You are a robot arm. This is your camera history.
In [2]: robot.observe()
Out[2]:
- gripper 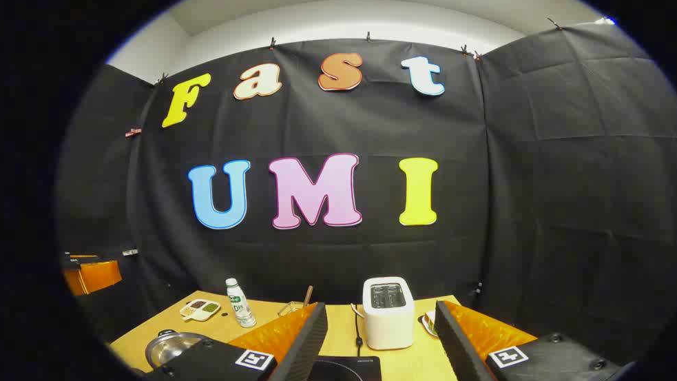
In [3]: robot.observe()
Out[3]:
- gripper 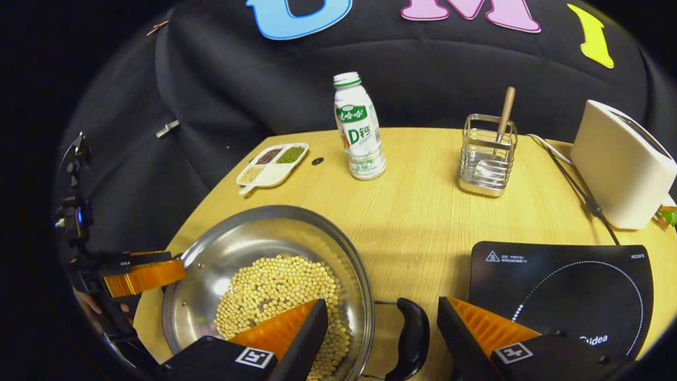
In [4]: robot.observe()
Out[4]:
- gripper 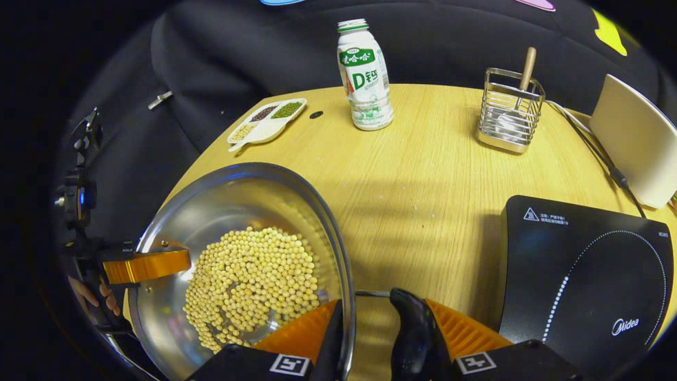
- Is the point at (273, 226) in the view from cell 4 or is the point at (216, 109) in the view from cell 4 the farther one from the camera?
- The point at (216, 109) in the view from cell 4
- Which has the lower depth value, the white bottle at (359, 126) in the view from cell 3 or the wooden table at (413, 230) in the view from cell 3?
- The wooden table
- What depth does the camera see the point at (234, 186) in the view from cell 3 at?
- 564 mm
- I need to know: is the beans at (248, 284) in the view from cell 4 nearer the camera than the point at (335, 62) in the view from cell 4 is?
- Yes
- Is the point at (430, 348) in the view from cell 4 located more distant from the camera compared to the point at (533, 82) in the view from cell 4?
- No
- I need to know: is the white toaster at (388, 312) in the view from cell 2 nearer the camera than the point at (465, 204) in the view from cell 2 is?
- Yes
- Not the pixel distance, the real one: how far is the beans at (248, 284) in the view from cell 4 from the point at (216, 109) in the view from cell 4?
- 805 mm
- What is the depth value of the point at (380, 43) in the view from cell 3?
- 466 mm
